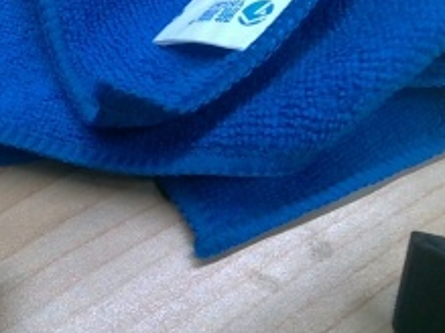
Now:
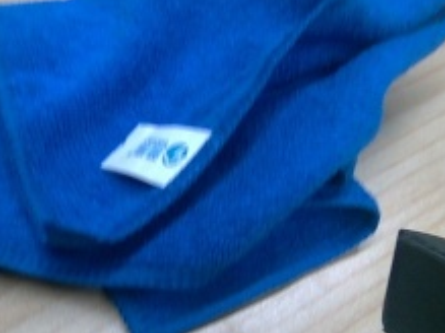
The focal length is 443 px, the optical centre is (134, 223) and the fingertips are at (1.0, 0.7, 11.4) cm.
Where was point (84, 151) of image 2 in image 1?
[132, 25]
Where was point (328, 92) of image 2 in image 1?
out of view
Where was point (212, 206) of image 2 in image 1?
[306, 75]
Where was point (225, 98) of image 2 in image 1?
out of view
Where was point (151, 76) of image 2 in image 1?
out of view
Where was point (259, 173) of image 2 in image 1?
[368, 33]
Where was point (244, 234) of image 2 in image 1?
[349, 107]
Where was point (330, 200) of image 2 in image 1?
[443, 78]
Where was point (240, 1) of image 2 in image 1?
out of view
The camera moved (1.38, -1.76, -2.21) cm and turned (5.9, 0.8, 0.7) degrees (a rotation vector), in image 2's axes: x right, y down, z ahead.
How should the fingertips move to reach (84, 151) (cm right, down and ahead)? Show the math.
Match in image 1: (132, 25)
Lens distortion: small
Without the rotation = (132, 25) rotated by (-5.9, -0.8, -0.7) degrees = (124, 78)
Disparity in y = 78 - 151 = -73 px
Pixels from centre = 78 - 223 = -145 px
Depth = (focal length * move down - pixels from centre * move ahead) / disparity = (443 * (-1.76) - (-145) * (-2.21)) / (-73) = (-779.68 - 320.45) / (-73) = -1100.13 / (-73) = 15.1 cm
Right of the camera = (x - centre x) * depth / focal length = (84 - 134) * 15.1 / 443 = -1.7 cm
Down from the camera = (y - centre y) * depth / focal length = (151 - 223) * 15.1 / 443 = -2.5 cm
From the fingertips = (right, down, depth) - fingertips = (-1.7, -2.5, 15.1) - (1.0, 0.7, 11.4) = (-2.7, -3.2, 3.7) cm
Between the fingers? no
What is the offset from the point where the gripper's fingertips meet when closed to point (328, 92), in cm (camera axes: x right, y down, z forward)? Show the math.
Match in image 1: out of view, so can't triangulate
Depth by eye ≈ 14.0 cm
Right of the camera = (x - centre x) * depth / focal length = (328 - 134) * 14.0 / 443 = 6.1 cm
Down from the camera = (y - centre y) * depth / focal length = (92 - 223) * 14.0 / 443 = -4.1 cm
From the fingertips = (right, down, depth) - fingertips = (6.1, -4.1, 14.0) - (1.0, 0.7, 11.4) = (5.1, -4.8, 2.6) cm
Between the fingers? no
